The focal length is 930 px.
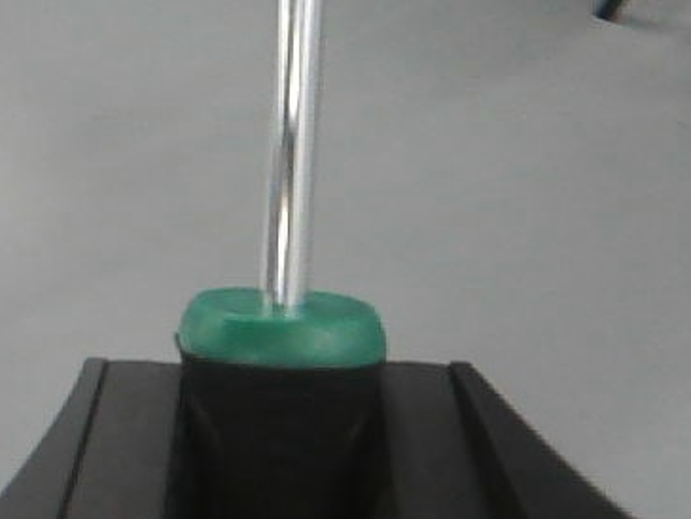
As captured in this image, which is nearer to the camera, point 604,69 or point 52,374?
point 52,374

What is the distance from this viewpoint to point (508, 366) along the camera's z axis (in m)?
1.51

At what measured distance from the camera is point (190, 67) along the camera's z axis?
206.8 centimetres

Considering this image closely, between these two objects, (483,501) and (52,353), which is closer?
(483,501)

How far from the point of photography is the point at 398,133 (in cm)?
191.1

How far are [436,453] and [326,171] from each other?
5.650 ft

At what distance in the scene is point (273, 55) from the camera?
2055 mm

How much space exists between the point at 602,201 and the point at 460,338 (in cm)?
44.6

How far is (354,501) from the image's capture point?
99 mm

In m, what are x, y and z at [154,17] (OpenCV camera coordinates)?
(-0.463, -0.586, 2.211)

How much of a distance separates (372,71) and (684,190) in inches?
27.27

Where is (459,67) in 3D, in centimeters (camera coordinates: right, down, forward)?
(25.3, -43.0, 208.4)

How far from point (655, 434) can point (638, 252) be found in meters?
0.38

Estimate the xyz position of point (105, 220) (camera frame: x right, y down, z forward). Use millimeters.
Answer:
(-446, -72, 1717)

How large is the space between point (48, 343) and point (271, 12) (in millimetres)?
1026

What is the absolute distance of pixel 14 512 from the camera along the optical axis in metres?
0.08

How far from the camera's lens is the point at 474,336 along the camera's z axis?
1549mm

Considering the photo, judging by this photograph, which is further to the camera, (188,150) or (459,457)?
(188,150)

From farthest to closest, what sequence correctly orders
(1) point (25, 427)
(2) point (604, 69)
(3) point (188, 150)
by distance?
(2) point (604, 69), (3) point (188, 150), (1) point (25, 427)

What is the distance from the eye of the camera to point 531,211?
1759 mm

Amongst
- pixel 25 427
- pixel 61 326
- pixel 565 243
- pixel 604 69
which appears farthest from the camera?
pixel 604 69

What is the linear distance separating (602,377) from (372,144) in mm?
658

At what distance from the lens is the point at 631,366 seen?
151.7cm
